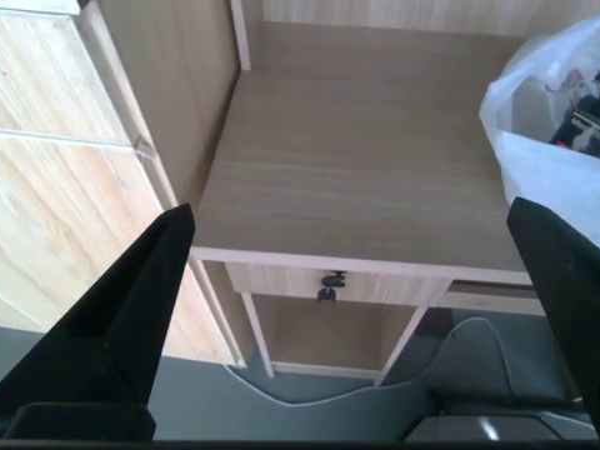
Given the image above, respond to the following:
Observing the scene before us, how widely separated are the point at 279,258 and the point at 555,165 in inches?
11.99

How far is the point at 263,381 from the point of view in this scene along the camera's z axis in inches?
42.23

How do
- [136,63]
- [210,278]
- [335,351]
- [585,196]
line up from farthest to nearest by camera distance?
1. [335,351]
2. [210,278]
3. [585,196]
4. [136,63]

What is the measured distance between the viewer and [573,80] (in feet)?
1.99

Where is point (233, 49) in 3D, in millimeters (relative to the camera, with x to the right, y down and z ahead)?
(-100, -265, 633)

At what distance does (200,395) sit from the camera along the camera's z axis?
1.06 meters

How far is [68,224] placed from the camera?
0.56 m

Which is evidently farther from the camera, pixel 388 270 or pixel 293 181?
pixel 293 181

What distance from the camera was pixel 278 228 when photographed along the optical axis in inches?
19.16

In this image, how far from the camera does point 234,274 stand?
555 millimetres

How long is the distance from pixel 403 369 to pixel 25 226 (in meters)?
0.91

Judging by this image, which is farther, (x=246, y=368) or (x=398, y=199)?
(x=246, y=368)

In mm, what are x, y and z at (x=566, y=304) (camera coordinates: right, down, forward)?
(65, 19, 98)

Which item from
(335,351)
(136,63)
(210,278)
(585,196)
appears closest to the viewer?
(136,63)

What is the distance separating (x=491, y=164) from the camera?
54.9 cm

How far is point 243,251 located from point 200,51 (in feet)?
0.85

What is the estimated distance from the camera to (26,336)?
1213 mm

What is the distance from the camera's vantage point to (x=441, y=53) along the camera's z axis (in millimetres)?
696

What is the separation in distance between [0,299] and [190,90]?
0.72 m

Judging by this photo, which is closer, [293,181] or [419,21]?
[293,181]

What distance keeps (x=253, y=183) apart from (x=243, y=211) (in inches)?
1.83

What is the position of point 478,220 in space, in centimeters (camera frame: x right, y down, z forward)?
(21.6, -0.5, 49.4)

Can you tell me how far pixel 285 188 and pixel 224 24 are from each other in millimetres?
258
